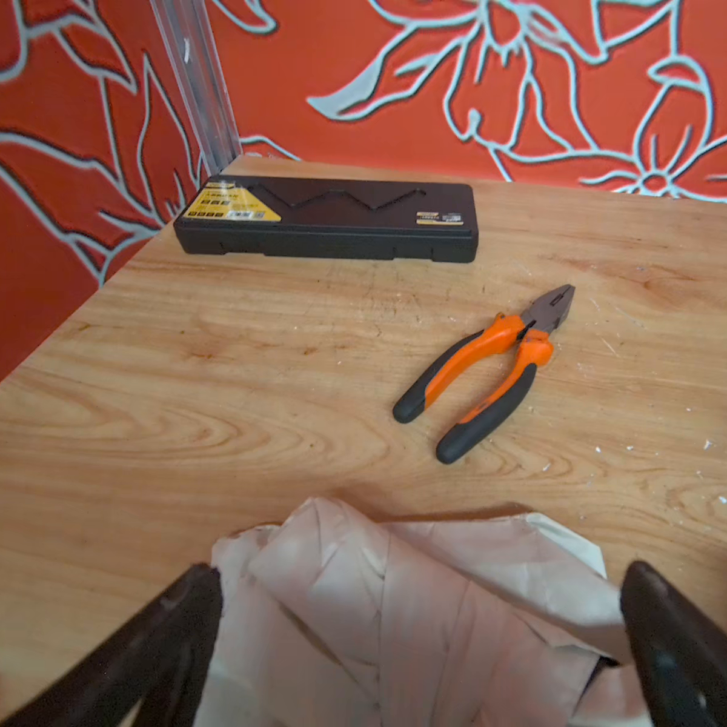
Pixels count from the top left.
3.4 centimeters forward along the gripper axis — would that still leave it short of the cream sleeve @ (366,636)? No.
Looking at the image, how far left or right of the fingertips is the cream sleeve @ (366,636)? Left: 1.7 centimeters.
